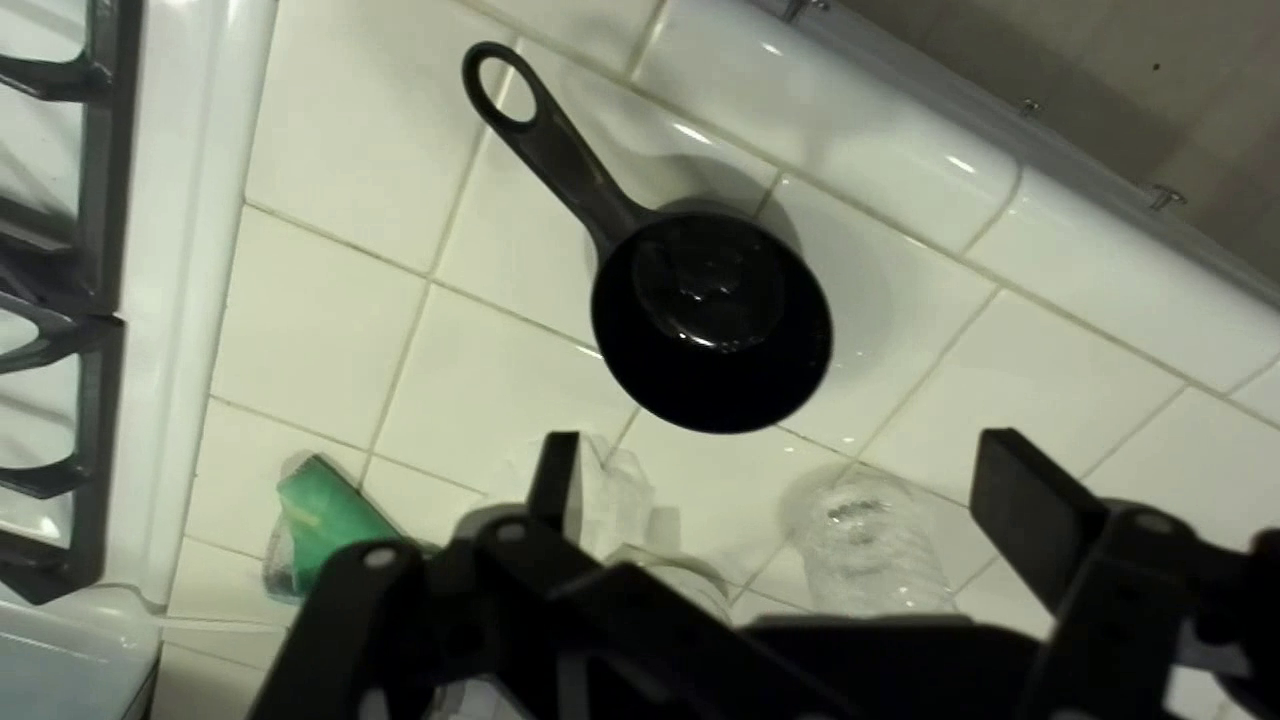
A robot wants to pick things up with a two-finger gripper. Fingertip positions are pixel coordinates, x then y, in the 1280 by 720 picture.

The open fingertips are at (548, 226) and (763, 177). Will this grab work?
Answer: Yes

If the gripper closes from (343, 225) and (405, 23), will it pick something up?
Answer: No

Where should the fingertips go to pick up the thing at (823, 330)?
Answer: [[590, 348], [686, 179]]

